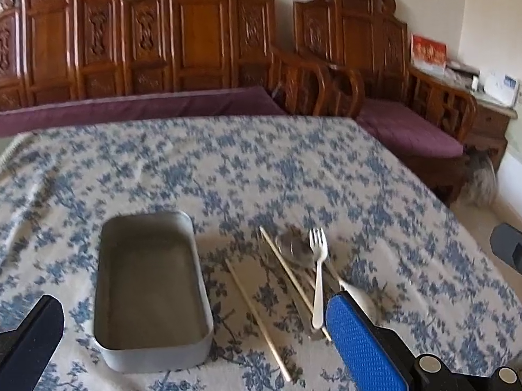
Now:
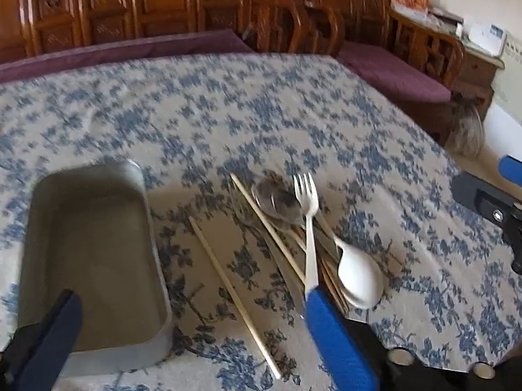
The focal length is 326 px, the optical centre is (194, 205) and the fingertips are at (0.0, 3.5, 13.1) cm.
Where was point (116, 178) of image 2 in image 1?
[168, 224]
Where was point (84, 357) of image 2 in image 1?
[139, 360]
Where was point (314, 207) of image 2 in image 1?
[324, 255]
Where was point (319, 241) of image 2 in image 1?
[326, 282]
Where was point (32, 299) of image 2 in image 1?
[101, 313]
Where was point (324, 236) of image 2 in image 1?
[331, 278]
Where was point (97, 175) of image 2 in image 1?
[151, 221]
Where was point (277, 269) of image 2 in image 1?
[292, 302]
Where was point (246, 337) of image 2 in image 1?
[265, 350]
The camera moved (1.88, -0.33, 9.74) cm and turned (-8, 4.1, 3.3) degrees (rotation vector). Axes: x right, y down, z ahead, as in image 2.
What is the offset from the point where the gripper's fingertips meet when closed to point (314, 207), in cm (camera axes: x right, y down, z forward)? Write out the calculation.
In image 1: (324, 255)
Lens distortion: too large to triangulate
Estimated depth ≈ 34.6 cm
Right of the camera ≈ 13.3 cm
Down from the camera ≈ 0.3 cm
Offset = (right, down, depth) − fingertips = (13.3, 0.3, 34.6) − (0.0, 3.5, 13.1) = (13.3, -3.2, 21.5) cm
Between the fingers? no
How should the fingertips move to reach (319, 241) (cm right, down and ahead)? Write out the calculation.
In image 1: (326, 282)
Lens distortion: too large to triangulate
Estimated depth ≈ 32.8 cm
Right of the camera ≈ 13.3 cm
Down from the camera ≈ 3.9 cm
Offset = (right, down, depth) − fingertips = (13.3, 3.9, 32.8) − (0.0, 3.5, 13.1) = (13.3, 0.4, 19.7) cm
Between the fingers? no
